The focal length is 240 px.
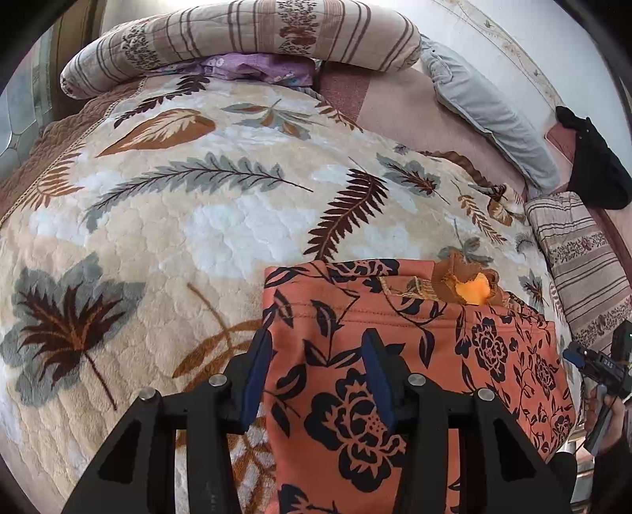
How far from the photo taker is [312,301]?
0.536ft

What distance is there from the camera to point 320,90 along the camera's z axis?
44.0 centimetres

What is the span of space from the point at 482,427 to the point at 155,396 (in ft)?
0.348

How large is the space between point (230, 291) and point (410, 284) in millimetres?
159

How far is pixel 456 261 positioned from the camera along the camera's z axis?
258 millimetres

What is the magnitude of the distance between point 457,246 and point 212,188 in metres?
0.344

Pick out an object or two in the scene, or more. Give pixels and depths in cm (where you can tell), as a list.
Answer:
- striped bolster (236, 35)
- leaf-patterned blanket (197, 221): 19.3 cm
- black cloth (593, 166)
- grey pillow (490, 110): 35.8 cm
- striped cushion (584, 260)

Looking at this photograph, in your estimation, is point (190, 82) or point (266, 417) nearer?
point (266, 417)

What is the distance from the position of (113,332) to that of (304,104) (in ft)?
1.552

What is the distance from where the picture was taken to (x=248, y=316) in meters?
0.165

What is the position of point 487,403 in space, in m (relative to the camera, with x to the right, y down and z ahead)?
(0.058, 0.044, 0.057)

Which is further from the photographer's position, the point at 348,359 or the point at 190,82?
the point at 190,82

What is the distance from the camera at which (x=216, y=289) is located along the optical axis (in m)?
0.167

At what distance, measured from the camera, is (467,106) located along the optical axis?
14.47 inches

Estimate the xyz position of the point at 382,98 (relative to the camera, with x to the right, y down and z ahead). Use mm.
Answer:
(150, -388, 428)

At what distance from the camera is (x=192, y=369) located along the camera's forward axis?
0.423 ft

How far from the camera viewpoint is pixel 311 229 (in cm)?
23.5

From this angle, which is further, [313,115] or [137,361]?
[313,115]
